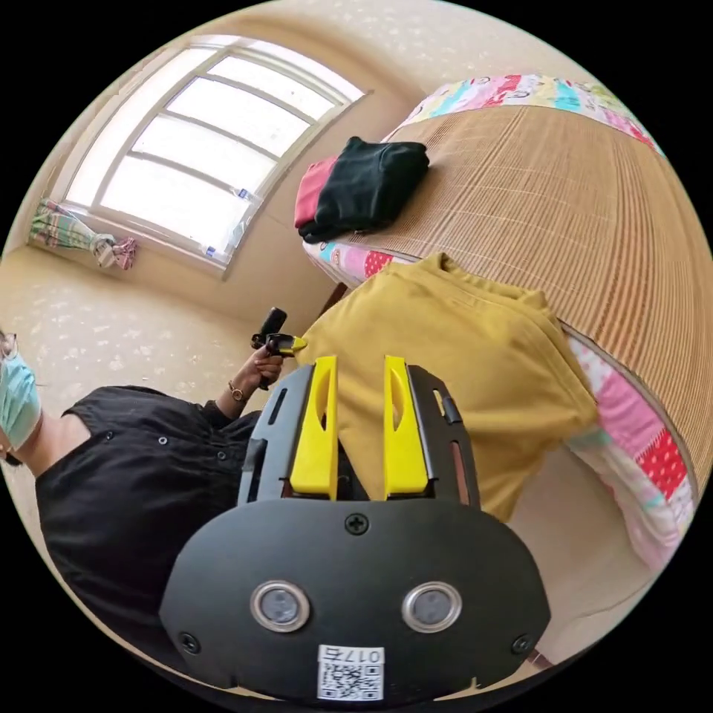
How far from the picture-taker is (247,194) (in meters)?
1.042

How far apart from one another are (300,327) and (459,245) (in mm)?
1669

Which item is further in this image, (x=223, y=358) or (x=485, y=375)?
(x=223, y=358)

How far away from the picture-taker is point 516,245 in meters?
0.230

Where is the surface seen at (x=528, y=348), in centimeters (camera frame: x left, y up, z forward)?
(-18.5, 1.8, 17.7)

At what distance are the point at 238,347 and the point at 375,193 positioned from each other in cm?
115.5

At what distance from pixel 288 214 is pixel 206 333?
0.974 meters

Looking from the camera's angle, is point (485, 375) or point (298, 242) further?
point (298, 242)

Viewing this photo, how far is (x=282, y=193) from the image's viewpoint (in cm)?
108.7

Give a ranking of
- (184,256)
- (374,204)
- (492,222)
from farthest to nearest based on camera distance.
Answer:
(184,256) > (374,204) > (492,222)

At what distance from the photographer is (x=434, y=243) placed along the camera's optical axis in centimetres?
34.9

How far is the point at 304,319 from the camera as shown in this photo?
1793 mm

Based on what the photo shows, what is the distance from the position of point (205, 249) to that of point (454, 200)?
1.574 meters

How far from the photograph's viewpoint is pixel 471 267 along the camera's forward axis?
28.0 centimetres

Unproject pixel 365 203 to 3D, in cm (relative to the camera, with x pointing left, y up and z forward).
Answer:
(-2.6, 39.7, 42.1)

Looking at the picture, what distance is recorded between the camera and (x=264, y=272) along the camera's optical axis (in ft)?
4.480

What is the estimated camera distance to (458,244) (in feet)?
1.012

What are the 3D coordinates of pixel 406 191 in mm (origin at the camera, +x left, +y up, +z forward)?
(-140, 469, 440)

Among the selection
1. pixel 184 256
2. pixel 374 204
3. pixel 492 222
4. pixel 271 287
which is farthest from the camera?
pixel 271 287

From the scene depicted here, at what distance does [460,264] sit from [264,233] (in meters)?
1.422

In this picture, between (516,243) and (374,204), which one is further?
(374,204)

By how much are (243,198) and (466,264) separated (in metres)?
1.582

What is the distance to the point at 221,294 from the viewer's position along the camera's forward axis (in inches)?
51.02
